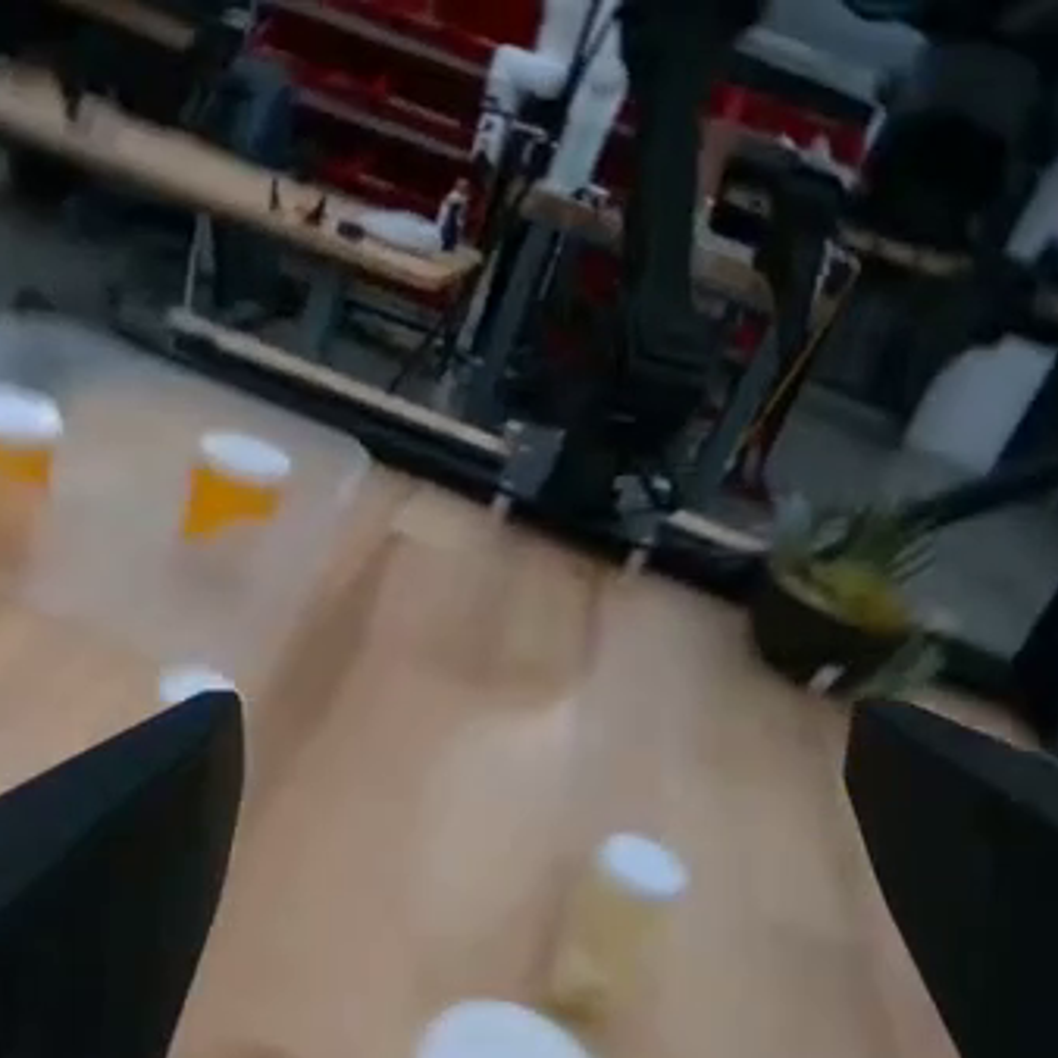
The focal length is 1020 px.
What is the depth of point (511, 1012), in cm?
24.1
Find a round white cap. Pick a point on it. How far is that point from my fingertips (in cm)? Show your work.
Where the fingertips would meet: pixel (561, 750), depth ≈ 11.0 cm
Round white cap: pixel (636, 862), depth ≈ 32.0 cm
Forward = object depth − fingertip depth = 32.0 − 11.0 = 21.0 cm
Right of the fingertips ≈ 4.4 cm
Down from the fingertips ≈ 7.2 cm
Straight-line distance = √(forward² + right² + down²) = √(21.0² + 4.4² + 7.2²) = 22.6 cm
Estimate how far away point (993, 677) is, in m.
0.751
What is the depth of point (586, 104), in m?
2.457
